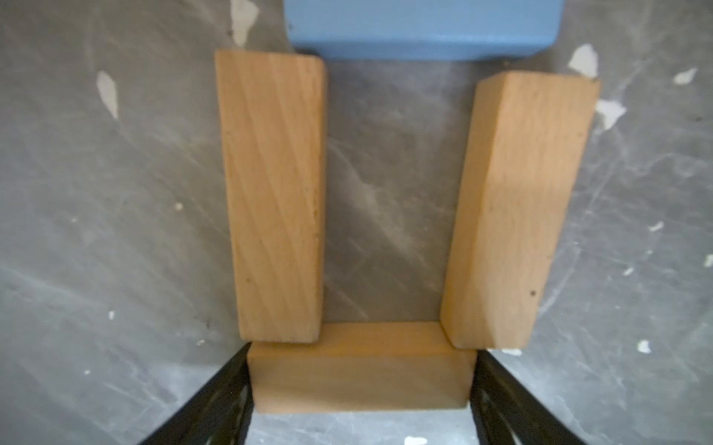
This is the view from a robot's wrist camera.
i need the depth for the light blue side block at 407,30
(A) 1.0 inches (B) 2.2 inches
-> (B)
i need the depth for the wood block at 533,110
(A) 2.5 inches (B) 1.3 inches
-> (A)
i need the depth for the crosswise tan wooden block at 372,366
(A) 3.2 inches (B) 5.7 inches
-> (A)
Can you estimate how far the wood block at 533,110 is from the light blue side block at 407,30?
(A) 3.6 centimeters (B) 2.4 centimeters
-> (A)
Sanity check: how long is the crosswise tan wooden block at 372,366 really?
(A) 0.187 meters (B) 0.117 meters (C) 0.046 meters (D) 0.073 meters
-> (D)
